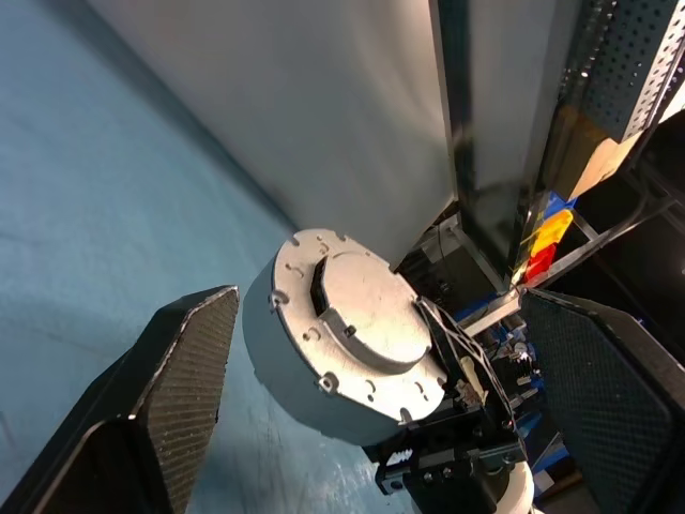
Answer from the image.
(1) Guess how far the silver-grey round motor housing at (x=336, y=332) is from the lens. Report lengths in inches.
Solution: Depth: 5.4in.
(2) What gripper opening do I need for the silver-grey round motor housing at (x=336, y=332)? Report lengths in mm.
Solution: About 73mm.
